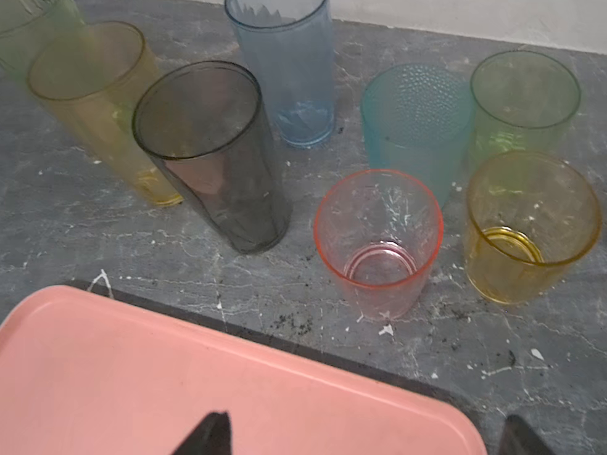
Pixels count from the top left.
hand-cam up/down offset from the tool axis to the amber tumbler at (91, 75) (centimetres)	up 1.8
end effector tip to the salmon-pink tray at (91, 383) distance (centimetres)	30.9
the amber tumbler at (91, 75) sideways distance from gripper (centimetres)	left 21.4
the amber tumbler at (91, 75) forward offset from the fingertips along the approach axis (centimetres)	27.9
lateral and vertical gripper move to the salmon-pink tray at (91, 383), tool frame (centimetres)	left 20.1, down 17.1
